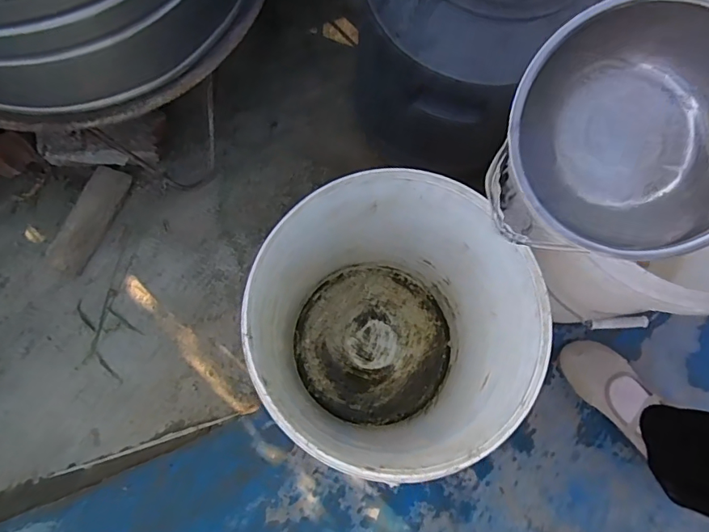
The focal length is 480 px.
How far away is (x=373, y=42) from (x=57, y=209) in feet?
2.047

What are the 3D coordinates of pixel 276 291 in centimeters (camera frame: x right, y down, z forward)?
(-9.4, 3.1, 58.0)

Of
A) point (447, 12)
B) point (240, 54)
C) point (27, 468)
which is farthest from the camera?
point (240, 54)

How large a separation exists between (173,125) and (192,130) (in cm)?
3.2

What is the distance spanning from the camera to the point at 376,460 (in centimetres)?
48.5

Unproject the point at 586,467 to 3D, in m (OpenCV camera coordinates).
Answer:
(0.371, 0.322, 0.770)

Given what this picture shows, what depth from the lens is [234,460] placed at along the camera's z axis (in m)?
0.762

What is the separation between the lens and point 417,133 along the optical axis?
715mm

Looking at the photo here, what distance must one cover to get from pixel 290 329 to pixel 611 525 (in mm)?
588

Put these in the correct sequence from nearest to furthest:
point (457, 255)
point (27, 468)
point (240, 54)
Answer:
point (457, 255) → point (27, 468) → point (240, 54)

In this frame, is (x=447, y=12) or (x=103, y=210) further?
(x=103, y=210)

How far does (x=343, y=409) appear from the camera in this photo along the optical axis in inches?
30.43

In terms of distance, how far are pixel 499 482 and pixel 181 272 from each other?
62.7 cm

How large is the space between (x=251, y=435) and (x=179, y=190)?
44.0cm

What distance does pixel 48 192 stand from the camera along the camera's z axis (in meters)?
0.851

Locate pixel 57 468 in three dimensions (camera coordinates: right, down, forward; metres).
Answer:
(-0.461, 0.315, 0.750)

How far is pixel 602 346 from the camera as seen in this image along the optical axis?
0.799 metres

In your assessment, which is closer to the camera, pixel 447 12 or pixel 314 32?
pixel 447 12

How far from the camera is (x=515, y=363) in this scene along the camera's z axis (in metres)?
0.510

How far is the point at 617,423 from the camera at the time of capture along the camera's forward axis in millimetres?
747

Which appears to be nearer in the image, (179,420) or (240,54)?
(179,420)

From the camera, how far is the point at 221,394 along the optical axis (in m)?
0.786

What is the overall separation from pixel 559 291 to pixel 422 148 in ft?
0.965
